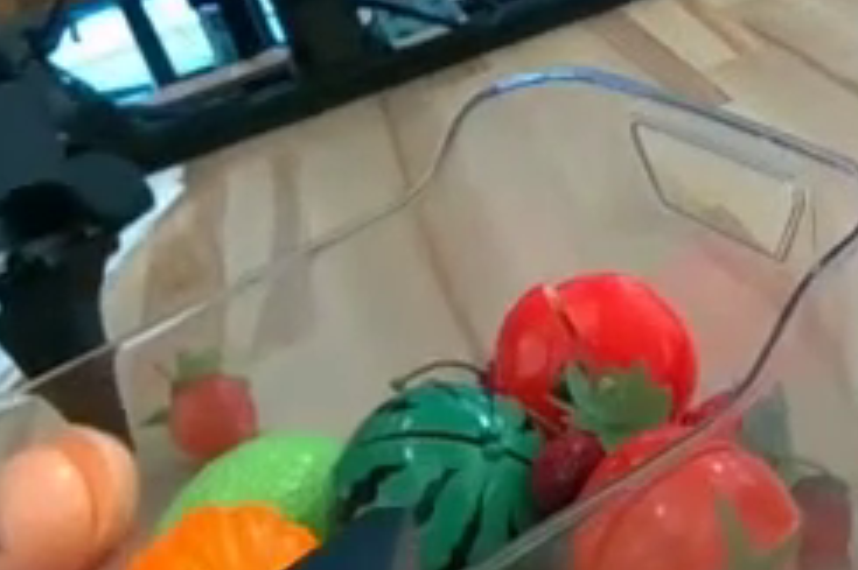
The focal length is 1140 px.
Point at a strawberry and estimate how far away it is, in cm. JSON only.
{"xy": [211, 400], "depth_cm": 41.2}
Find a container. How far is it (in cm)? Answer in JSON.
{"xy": [593, 176], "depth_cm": 36.8}
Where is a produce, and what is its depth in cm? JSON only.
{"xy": [229, 547], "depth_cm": 27.8}
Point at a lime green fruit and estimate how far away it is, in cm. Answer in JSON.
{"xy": [274, 470], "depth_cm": 32.5}
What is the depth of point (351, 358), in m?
0.454
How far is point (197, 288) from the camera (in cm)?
54.9
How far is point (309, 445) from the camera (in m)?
0.334
